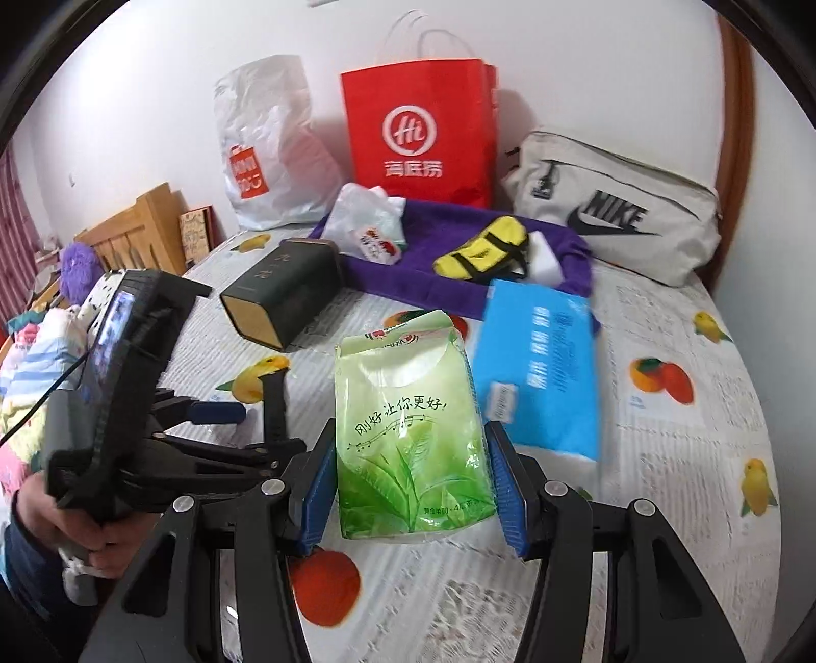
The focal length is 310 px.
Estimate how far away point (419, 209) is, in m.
0.47
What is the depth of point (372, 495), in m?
0.09
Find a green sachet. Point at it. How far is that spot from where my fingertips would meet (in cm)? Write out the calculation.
Where the fingertips would meet: pixel (417, 433), depth ≈ 12.9 cm
Green sachet: pixel (412, 450), depth ≈ 9.7 cm
Ahead = object depth - fingertip depth = 9.7 - 12.9 = -3.2 cm
Right of the fingertips ≈ -0.2 cm
Down from the fingertips ≈ -0.4 cm
Straight-line distance = √(ahead² + right² + down²) = √((-3.2)² + (-0.2)² + (-0.4)²) = 3.2 cm
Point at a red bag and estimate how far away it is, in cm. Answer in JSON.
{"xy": [421, 118], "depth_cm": 37.8}
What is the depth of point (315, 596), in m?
0.14
